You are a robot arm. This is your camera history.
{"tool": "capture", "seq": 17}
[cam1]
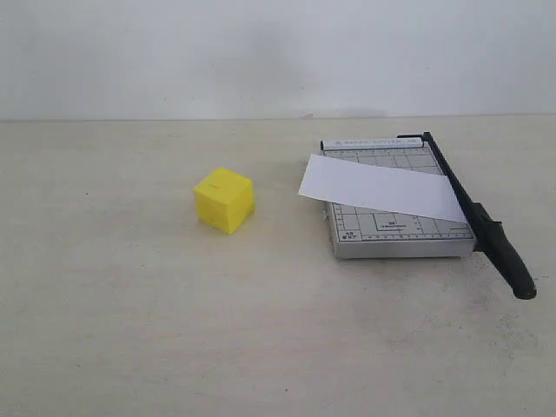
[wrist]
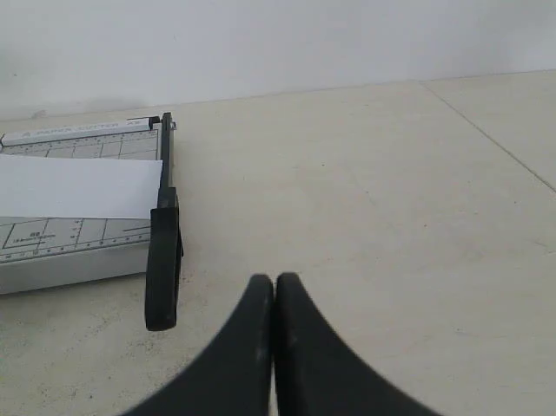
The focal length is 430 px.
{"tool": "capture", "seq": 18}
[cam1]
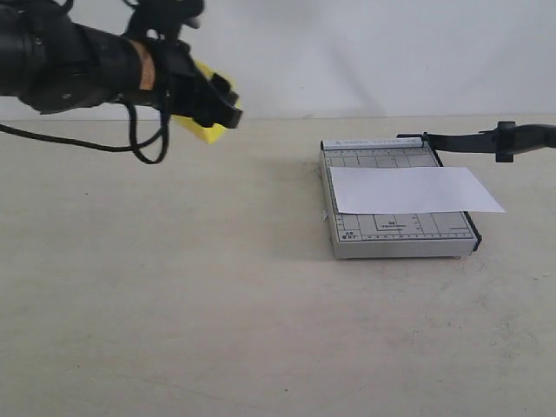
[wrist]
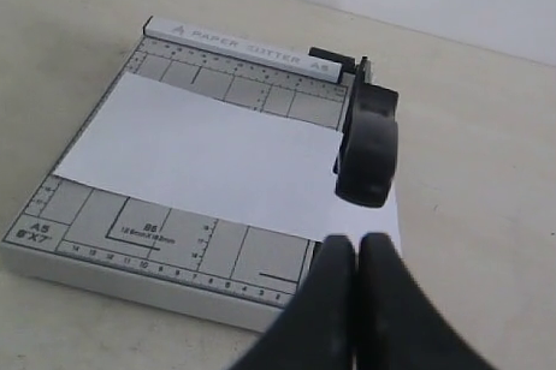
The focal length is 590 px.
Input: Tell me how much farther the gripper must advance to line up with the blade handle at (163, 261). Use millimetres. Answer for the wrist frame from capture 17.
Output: 145 millimeters
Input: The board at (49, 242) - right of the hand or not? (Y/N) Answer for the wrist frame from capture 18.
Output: N
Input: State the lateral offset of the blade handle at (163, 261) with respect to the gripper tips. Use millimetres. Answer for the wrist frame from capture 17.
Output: Left by 71 millimeters
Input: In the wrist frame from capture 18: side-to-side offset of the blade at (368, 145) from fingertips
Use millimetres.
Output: Right by 5 millimeters
